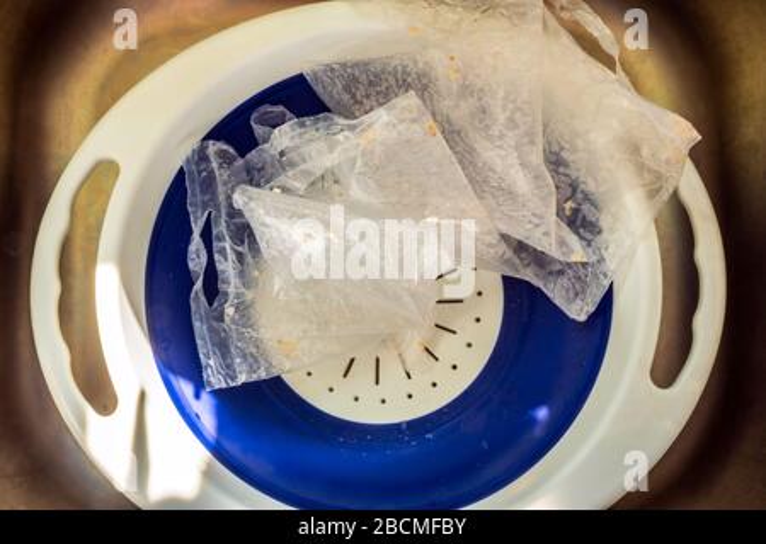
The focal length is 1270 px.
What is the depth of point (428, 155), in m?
0.646
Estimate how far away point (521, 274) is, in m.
0.672
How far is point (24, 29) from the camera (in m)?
0.719
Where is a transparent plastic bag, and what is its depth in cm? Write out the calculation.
Pixel: (310, 192)
Edges: (198, 342), (440, 135)
Span in the image = √((440 - 198)² + (342 - 135)²) = 318 px
True span ≈ 16.5 cm
Distance = focal length × true span / span in the image = 1270 × 16.5 / 318 = 65.9 cm
